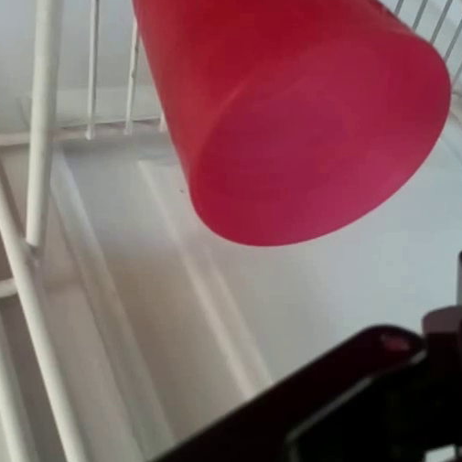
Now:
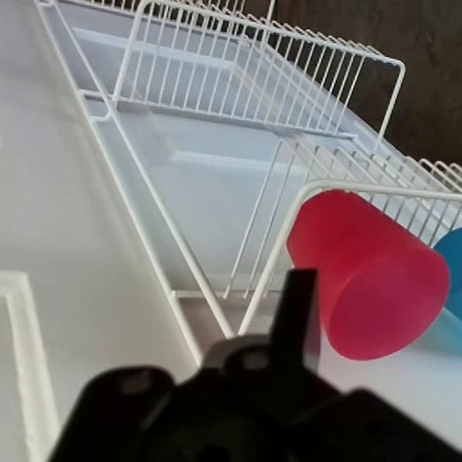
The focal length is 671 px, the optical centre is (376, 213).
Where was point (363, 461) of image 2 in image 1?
on the gripper
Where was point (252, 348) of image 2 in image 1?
on the gripper
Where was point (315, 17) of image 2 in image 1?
out of view
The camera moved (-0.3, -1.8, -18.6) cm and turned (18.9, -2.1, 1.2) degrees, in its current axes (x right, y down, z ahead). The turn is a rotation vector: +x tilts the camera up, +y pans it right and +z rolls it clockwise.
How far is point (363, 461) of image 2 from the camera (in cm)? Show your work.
Same point in image 1: it moves with the camera, so can't triangulate
Depth ≈ 8.4 cm
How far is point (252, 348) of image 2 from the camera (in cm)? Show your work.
Same point in image 1: it moves with the camera, so can't triangulate
Depth ≈ 11.8 cm
